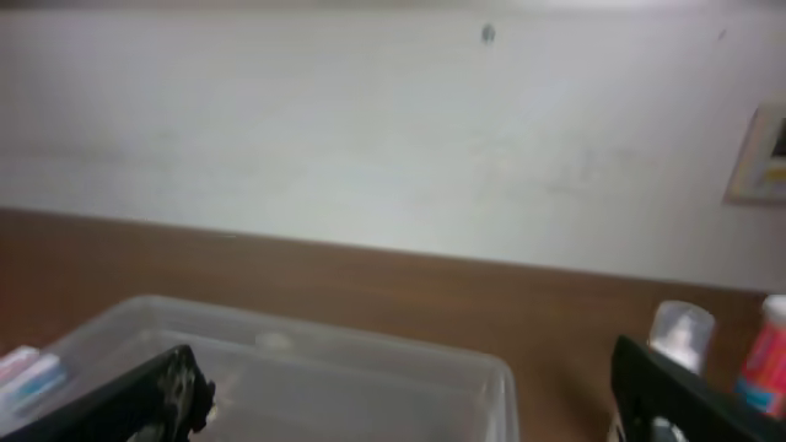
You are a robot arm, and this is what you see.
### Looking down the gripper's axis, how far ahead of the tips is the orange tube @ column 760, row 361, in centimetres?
15.7 cm.

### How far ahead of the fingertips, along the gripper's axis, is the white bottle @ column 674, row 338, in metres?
0.137 m.

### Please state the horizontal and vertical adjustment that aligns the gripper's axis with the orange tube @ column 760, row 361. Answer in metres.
Right by 0.278 m and down by 0.150 m.

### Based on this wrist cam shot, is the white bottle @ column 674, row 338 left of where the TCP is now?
No.

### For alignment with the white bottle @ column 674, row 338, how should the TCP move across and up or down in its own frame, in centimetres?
Right by 19.0 cm and down by 11.1 cm.

